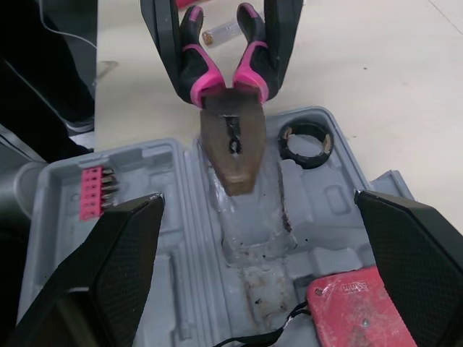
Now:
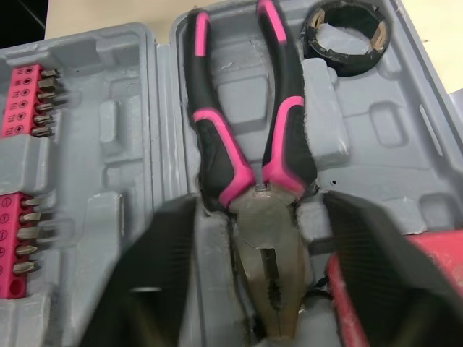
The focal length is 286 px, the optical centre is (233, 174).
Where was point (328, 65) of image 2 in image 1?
[296, 163]
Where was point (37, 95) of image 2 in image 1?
[101, 188]
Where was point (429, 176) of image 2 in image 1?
[363, 233]
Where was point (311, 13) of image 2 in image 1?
[283, 129]
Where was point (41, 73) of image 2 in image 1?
[102, 172]
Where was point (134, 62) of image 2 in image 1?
[166, 161]
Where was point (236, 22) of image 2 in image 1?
hidden
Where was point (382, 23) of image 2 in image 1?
[327, 135]
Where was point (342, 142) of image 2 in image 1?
[309, 215]
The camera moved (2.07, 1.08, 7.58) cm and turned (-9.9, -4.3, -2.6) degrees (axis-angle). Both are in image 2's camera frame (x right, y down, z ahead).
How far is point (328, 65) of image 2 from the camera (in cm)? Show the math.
Match in image 1: (296, 163)
Lens distortion: small
With the camera's turn undone = (296, 163) rotated by (9.9, 4.3, 2.6) degrees = (322, 115)
Disparity in y = 115 - 65 = 50 px
Pixels from centre = 115 - 174 = -59 px
Depth = (focal length · move down - pixels from centre · move ahead) / disparity = (286 · 1.08 - (-59) · 7.58) / 50 = (308.88 - (-447.22)) / 50 = 756.1 / 50 = 15.1 cm
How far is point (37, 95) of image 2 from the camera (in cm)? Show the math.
Match in image 1: (101, 188)
Lens distortion: small
With the camera's turn undone = (101, 188) rotated by (9.9, 4.3, 2.6) degrees = (126, 133)
Disparity in x = 126 - 37 = 89 px
Pixels from centre = 126 - 233 = -107 px
Depth = (focal length · move right - pixels from centre · move ahead) / disparity = (286 · 2.07 - (-107) · 7.58) / 89 = (592.02 - (-811.06)) / 89 = 1403.08 / 89 = 15.8 cm
